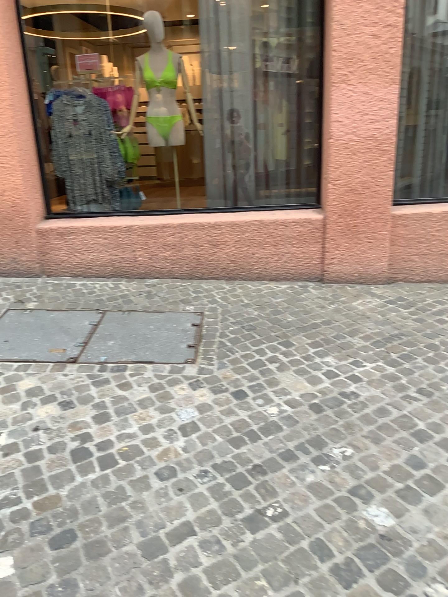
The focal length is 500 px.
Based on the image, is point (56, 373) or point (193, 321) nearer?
point (56, 373)

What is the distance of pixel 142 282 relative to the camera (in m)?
4.06

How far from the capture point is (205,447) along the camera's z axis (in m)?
2.19

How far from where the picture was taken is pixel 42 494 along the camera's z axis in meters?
1.95

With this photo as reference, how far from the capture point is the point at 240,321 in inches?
133

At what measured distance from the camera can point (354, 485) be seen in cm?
196

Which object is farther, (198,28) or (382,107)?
(198,28)

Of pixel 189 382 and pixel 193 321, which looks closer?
pixel 189 382

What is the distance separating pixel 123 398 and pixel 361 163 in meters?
2.53

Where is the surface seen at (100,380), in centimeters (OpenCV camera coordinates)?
(-67, 48, 271)

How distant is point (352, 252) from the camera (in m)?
4.02

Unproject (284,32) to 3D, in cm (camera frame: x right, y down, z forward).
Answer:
(50, -209, 399)

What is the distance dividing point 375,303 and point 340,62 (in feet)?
5.72

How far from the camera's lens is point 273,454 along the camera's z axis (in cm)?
214

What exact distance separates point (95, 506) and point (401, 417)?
1434 mm

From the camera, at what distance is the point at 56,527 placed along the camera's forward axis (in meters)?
1.80

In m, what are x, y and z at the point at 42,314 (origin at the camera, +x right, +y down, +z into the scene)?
(-1.26, 0.16, 3.46)

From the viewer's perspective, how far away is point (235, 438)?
88.6 inches

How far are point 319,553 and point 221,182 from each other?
3.27 metres

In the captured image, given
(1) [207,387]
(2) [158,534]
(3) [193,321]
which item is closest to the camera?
(2) [158,534]

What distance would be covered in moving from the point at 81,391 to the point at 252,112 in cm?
278

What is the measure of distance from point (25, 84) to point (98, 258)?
1.50m

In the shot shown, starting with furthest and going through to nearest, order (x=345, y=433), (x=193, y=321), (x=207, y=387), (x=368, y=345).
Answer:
(x=193, y=321), (x=368, y=345), (x=207, y=387), (x=345, y=433)
